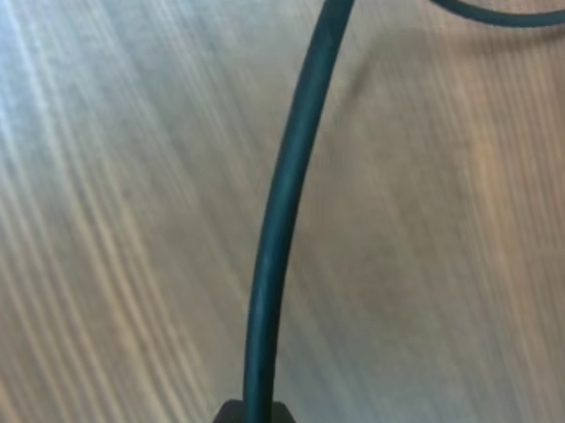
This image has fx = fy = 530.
**Question:** The surface at [119, 399] closer than the surface at [310, 5]? True or false?
**Answer:** False

**Question:** How far is it from the surface at [489, 318] over to the surface at [131, 114] (meters)?
**Answer:** Around 0.158m

**Question:** What depth would a depth sensor at the camera report for the surface at [489, 318] (meters)?
**Answer:** Around 0.209m

**Question:** What's the range from the camera to the surface at [131, 114] (meters)?
**Answer:** Around 0.195m

**Question:** Camera distance of the surface at [204, 69] (meters)?
**Answer:** Around 0.192m

